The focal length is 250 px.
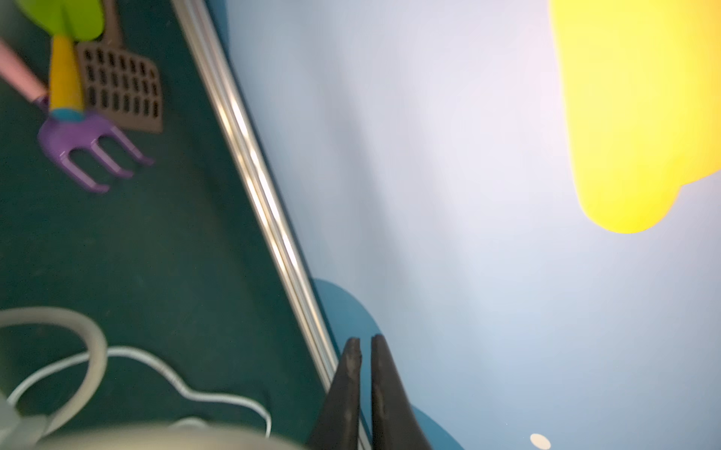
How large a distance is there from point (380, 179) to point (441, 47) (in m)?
0.164

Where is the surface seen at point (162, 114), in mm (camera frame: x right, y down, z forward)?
(-306, -138, 388)

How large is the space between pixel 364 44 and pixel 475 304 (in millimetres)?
355

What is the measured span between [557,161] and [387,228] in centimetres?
21.7

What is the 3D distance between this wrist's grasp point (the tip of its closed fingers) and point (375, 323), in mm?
385

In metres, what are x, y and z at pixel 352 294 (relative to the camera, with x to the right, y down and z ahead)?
(-0.016, 0.143, 0.464)

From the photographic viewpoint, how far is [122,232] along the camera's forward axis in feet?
1.080

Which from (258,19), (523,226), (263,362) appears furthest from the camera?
(263,362)

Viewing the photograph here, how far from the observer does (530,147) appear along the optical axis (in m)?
0.270

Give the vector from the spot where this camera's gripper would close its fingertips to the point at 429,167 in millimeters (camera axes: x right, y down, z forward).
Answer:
(87, -103, 233)

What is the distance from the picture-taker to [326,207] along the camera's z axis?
1.431ft

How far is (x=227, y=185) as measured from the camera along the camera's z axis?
1.486 ft

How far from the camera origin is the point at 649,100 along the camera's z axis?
0.219 metres

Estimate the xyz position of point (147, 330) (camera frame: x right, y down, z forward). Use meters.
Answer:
(-0.283, 0.148, 0.333)

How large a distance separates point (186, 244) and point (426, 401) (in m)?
0.467

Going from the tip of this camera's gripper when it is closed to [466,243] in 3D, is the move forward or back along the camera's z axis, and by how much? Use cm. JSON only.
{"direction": "forward", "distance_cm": 23.7}

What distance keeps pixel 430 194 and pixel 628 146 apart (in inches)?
7.46

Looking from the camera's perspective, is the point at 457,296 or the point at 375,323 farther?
the point at 375,323

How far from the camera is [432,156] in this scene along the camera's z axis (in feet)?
1.057

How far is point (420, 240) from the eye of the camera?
36.3 centimetres

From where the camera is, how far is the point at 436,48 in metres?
0.284

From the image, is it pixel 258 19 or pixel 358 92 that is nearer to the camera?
pixel 358 92

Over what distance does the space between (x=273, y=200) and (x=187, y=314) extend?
20.3 centimetres

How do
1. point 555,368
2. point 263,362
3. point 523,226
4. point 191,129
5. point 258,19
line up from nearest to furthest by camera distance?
point 523,226
point 555,368
point 258,19
point 191,129
point 263,362

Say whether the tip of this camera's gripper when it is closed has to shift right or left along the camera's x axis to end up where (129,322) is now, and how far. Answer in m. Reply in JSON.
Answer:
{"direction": "left", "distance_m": 0.295}

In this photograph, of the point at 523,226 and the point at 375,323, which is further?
the point at 375,323

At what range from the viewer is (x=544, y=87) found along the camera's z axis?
249 mm
